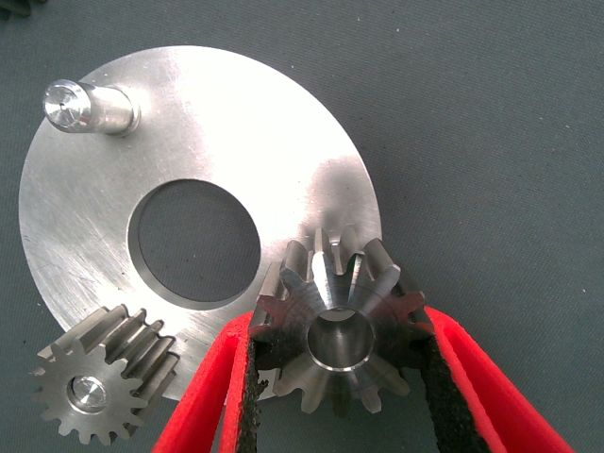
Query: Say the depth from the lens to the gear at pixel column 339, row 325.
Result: 9 centimetres
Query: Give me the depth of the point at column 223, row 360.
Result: 8 centimetres
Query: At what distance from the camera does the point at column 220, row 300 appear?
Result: 15 centimetres
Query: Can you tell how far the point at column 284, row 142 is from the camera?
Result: 12 centimetres
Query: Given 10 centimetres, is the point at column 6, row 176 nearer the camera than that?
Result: no
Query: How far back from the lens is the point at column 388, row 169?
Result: 13 centimetres
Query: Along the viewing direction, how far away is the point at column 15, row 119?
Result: 14 centimetres
